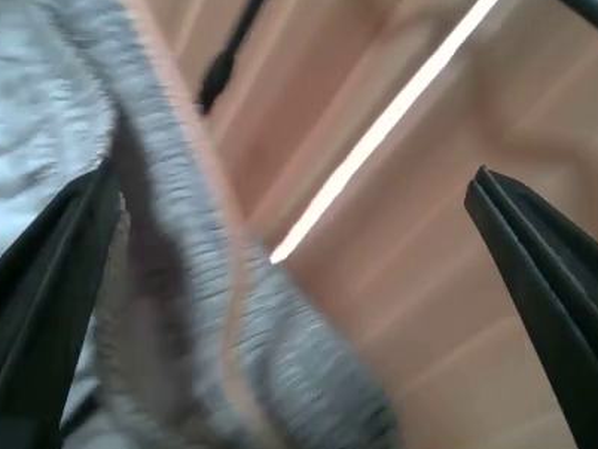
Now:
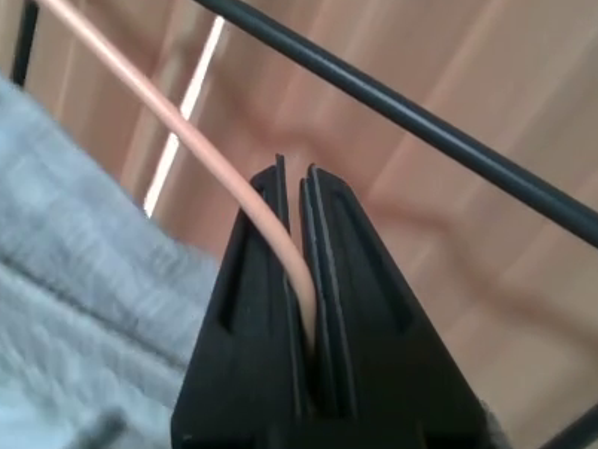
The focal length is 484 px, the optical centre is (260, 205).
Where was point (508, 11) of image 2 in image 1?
out of view
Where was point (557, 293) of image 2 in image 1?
out of view
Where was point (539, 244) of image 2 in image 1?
out of view
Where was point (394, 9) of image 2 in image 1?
out of view
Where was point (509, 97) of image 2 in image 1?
out of view
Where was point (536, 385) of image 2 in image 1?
out of view
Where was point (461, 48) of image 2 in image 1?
out of view
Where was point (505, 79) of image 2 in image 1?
out of view
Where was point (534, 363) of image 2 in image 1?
out of view
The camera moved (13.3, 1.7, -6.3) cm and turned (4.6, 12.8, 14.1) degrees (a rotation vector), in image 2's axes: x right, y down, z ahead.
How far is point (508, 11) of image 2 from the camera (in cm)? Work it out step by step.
Same point in image 1: out of view, so can't triangulate
Depth by eye ≈ 48.7 cm
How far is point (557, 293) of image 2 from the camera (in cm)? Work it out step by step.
Same point in image 1: out of view, so can't triangulate
Depth by eye ≈ 58.1 cm
